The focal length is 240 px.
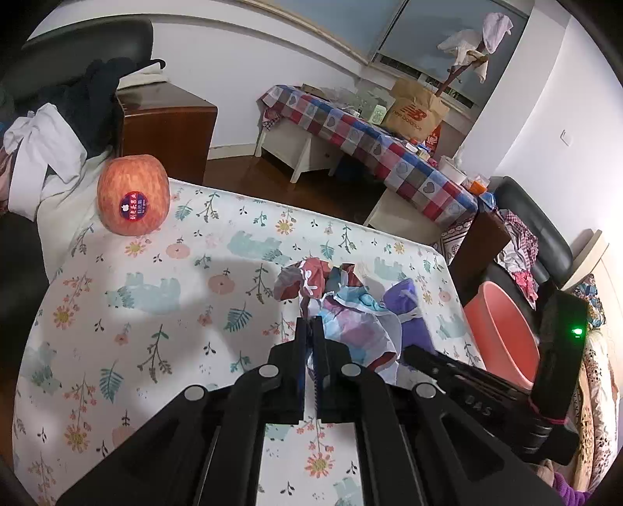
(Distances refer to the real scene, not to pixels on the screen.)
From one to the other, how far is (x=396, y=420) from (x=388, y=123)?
149.7 centimetres

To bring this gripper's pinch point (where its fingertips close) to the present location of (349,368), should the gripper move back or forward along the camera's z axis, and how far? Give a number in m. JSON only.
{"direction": "back", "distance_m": 0.051}

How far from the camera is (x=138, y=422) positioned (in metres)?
0.099

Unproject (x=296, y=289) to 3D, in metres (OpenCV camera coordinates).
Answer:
(-0.007, 0.014, 0.138)

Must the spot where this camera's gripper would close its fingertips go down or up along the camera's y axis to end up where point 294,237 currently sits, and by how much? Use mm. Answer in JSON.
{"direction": "up", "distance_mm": 66}

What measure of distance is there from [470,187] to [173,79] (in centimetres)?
164.8

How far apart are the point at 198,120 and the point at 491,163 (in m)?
1.609

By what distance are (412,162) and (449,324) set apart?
2.858 feet

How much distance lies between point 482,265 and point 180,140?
1130 millimetres

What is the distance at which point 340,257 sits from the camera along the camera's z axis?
0.950 feet

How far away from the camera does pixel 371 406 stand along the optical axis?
0.196 ft

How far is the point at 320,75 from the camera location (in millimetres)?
1299

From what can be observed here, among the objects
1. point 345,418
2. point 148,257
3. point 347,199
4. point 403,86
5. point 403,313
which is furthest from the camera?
point 347,199

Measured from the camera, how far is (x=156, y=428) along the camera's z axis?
0.153ft

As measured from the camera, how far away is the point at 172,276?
0.184m

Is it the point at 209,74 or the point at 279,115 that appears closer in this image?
the point at 209,74

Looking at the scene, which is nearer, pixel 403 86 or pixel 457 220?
pixel 457 220

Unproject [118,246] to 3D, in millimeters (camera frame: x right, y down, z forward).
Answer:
(-180, -17, 174)

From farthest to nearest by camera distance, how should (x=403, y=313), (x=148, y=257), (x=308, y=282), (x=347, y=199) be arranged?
(x=347, y=199) → (x=403, y=313) → (x=148, y=257) → (x=308, y=282)

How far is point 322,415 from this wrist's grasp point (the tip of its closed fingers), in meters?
0.066

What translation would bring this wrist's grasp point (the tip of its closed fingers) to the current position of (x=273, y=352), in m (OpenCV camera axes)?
(-0.015, 0.002, -0.036)

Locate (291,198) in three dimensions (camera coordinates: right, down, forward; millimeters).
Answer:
(-101, -362, 1287)

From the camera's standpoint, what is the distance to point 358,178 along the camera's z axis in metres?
1.706

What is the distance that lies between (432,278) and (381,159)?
844mm

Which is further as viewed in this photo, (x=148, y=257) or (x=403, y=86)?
(x=403, y=86)

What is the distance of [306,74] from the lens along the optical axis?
4.016 feet

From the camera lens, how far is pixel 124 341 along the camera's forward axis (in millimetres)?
130
